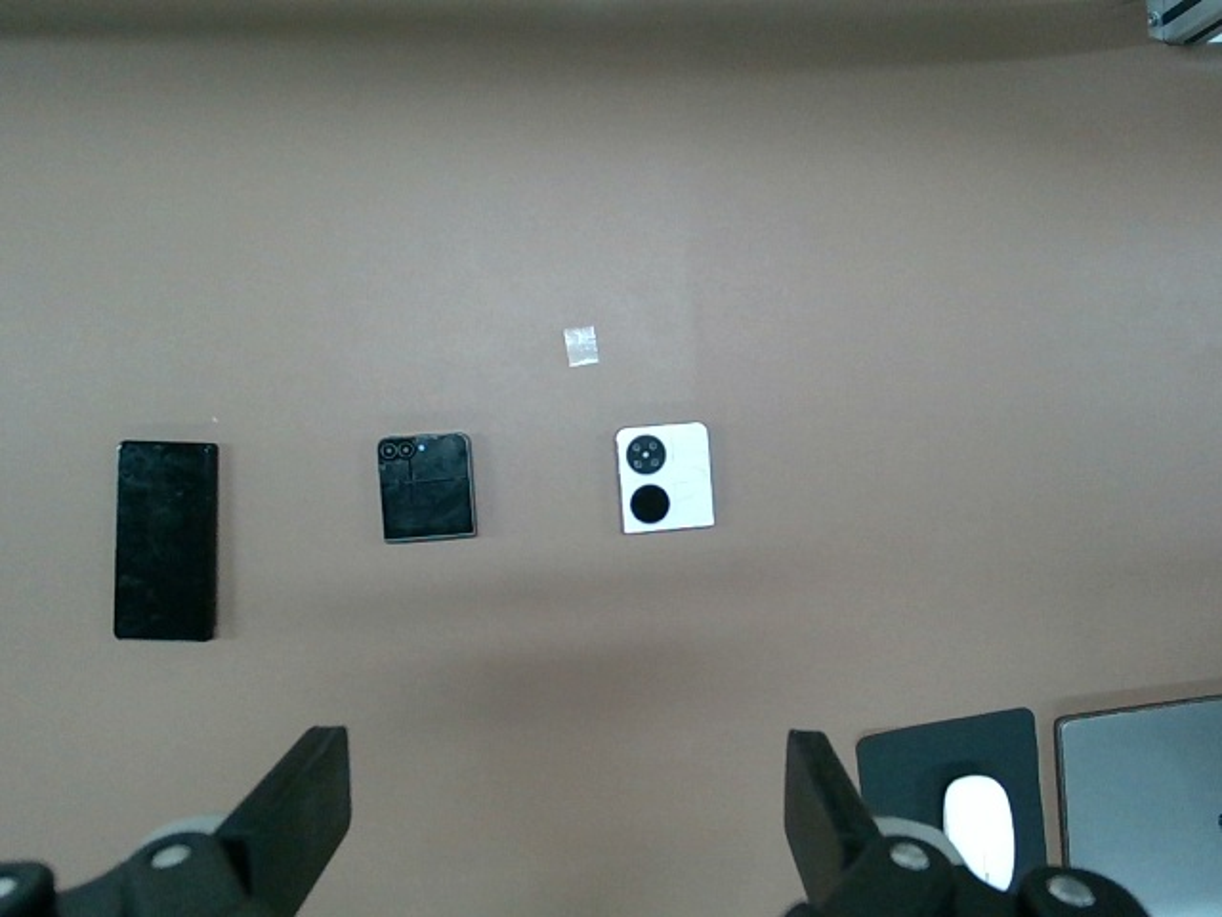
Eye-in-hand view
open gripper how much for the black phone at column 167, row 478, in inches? 2.9in
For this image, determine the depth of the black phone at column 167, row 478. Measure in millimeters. 571mm
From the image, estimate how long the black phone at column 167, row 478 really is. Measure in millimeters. 156mm
